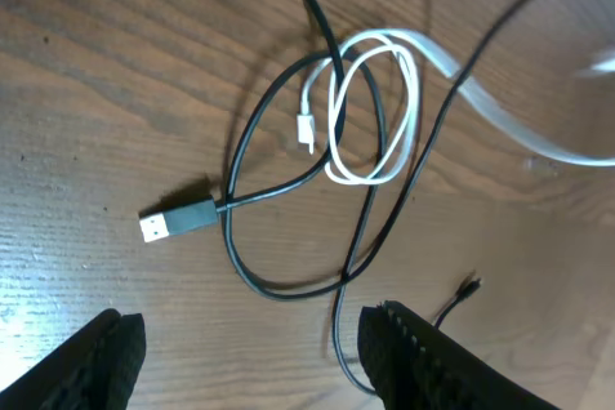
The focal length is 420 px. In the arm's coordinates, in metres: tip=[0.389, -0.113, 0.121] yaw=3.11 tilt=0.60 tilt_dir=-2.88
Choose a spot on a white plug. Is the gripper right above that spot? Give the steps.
White plug: pixel (306, 130)
Where the gripper would land: (98, 182)
Gap right in the picture ≈ 0.124 m
Gap up in the picture ≈ 0.015 m
Picture right, in the arm's axes = (cos(yaw), sin(yaw)) = (cos(3.11), sin(3.11)) = (-1.000, 0.032)
Picture up, in the arm's axes = (-sin(yaw), cos(yaw)) = (-0.032, -1.000)
Move = gap right · picture right + gap up · picture up = 0.124 · (-1.000, 0.032) + 0.015 · (-0.032, -1.000) = (-0.124, -0.011) m
Target = tip + move = (0.389, -0.113) + (-0.124, -0.011) = (0.265, -0.124) m
Length of the move = √((-0.124)² + (-0.011)²) = 0.124 m
Lined up (within 0.02 m)? 0.124 ≥ 0.02, so no
